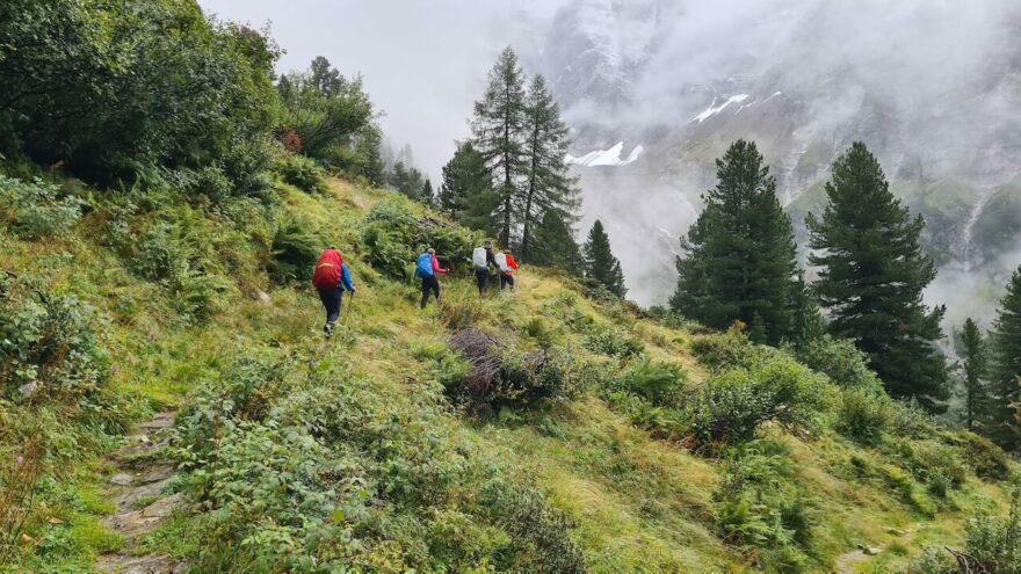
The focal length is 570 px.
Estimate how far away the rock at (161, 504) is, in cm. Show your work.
Endpoints: (142, 513), (181, 498)
True span ≈ 30.7 cm
Span in pixels = √((181 − 142)² + (513 − 498)²) = 42 px
Distance = focal length × true span ÷ span in pixels = 570 × 30.7 ÷ 42 = 416.6 cm
